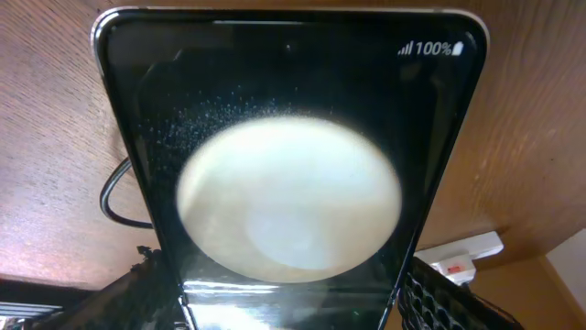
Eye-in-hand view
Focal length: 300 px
The distance from the fingertips to the phone seen at (371,70) is 0.066 meters.
